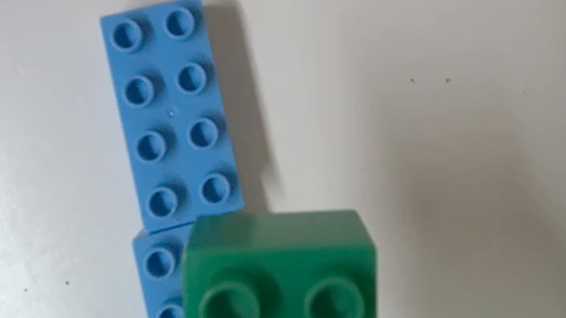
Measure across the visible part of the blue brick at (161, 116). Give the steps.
Physical span ≈ 3.1 cm
Edge pixels: (123, 125), (223, 104)
Apparent span = √((223 - 123)² + (125 - 104)²) = 102 px
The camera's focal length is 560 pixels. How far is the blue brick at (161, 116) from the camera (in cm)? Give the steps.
Distance = focal length × physical span / apparent span = 560 × 3.1 / 102 = 17.0 cm
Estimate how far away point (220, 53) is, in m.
0.19
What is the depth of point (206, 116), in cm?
17.1
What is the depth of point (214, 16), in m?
0.19
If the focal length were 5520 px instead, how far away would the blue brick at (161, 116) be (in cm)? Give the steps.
Distance = focal length × physical span / apparent span = 5520 × 3.1 / 102 = 167.8 cm
